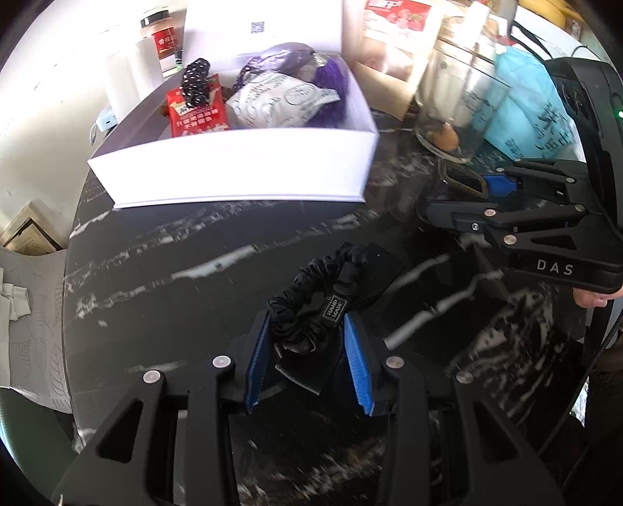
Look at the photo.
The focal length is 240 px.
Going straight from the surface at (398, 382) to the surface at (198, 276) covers 12.7 cm.
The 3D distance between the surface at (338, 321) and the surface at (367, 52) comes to 29.9 cm.
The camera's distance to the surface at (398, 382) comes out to 6.3 cm.
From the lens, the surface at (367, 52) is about 21.0 cm away.
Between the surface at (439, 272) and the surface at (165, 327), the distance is 18.1 cm.
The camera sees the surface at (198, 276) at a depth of 14.0 cm.
